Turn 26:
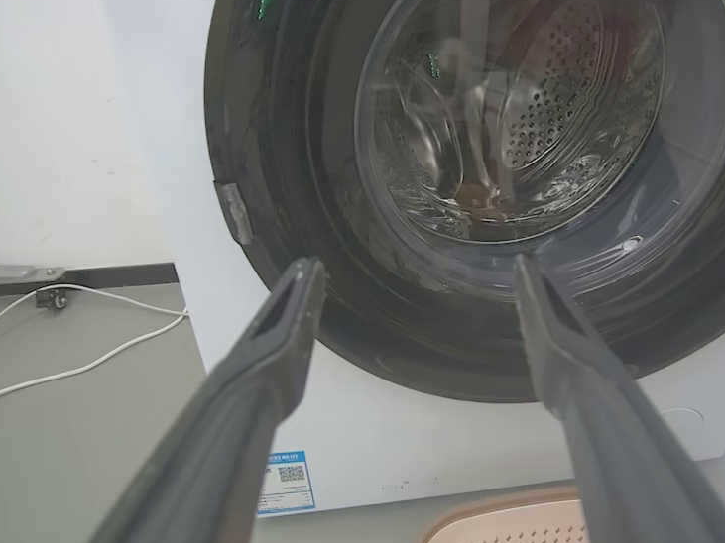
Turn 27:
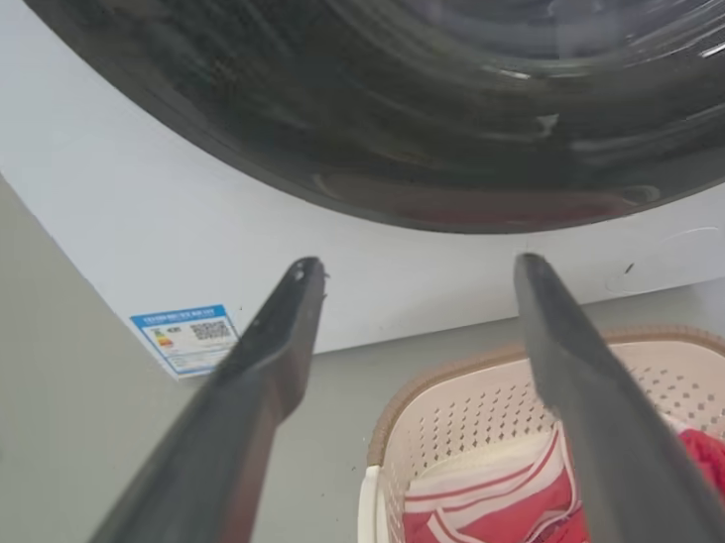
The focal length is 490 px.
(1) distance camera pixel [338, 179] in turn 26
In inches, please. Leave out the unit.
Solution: 14.6
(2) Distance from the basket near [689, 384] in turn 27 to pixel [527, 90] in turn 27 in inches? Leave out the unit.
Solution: 11.6
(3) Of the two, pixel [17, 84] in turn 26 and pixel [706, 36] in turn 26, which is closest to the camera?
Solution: pixel [706, 36] in turn 26
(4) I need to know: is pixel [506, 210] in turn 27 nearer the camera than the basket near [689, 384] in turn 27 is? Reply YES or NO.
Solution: YES
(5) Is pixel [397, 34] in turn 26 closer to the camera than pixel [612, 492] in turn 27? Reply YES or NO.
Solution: NO
